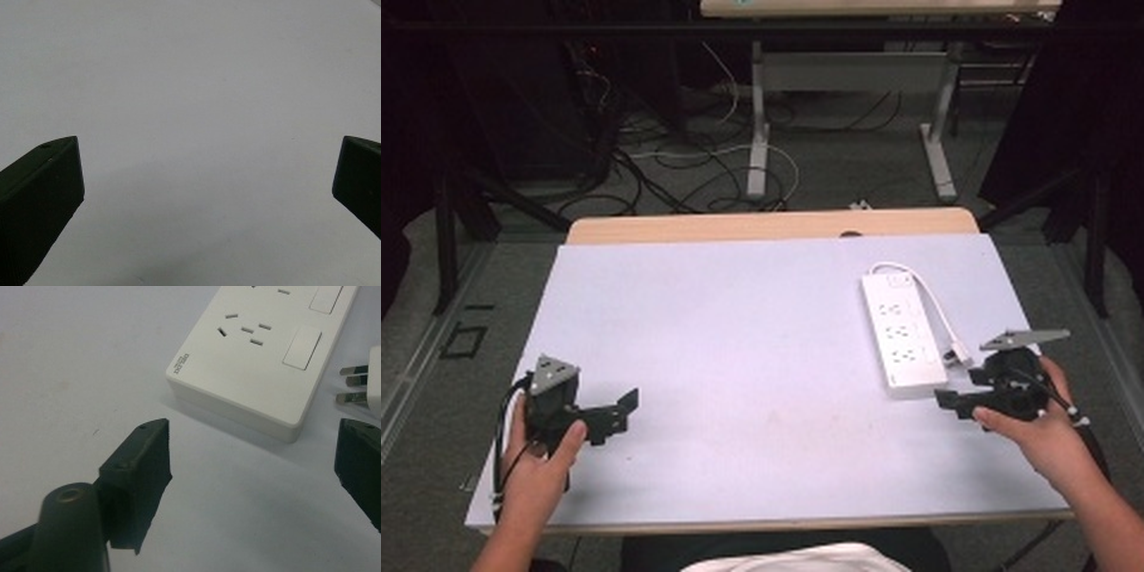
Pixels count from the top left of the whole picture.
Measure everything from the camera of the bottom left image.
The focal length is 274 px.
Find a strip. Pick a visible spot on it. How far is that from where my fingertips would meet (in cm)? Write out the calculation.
Where the fingertips would meet: pixel (250, 436), depth ≈ 11.2 cm
Strip: pixel (264, 352), depth ≈ 16.3 cm
Ahead = object depth - fingertip depth = 16.3 - 11.2 = 5.1 cm
Right of the fingertips ≈ 1.3 cm
Down from the fingertips ≈ -4.7 cm
Distance = √(ahead² + right² + down²) = √(5.1² + 1.3² + (-4.7)²) = 7.1 cm
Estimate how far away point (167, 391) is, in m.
0.19
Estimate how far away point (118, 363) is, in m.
0.20
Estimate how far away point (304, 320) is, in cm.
16.9
